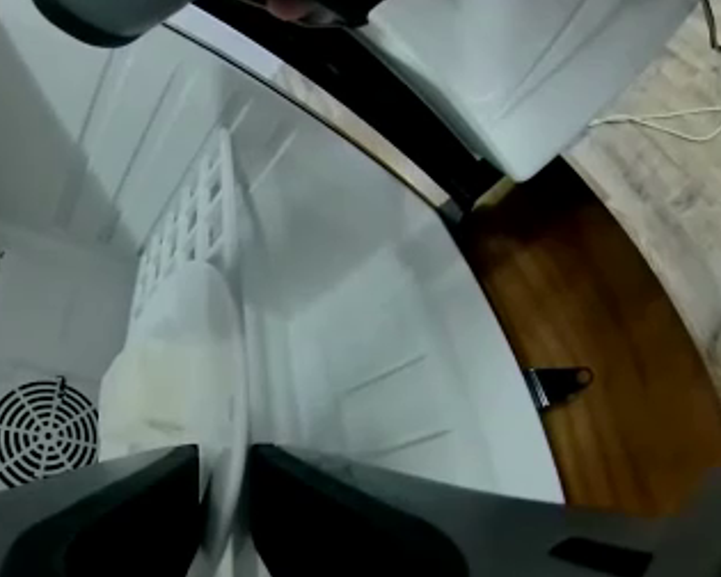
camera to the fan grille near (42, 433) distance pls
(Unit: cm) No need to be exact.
Maybe 16 cm.

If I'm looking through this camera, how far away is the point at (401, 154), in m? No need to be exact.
About 0.31 m from the camera.

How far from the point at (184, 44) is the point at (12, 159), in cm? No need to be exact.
Somewhere around 16 cm.

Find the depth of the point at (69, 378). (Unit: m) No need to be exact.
The camera is 0.19 m from the point at (69, 378).

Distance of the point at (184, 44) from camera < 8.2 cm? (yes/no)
No.

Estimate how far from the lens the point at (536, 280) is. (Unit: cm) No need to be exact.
Depth: 36 cm.

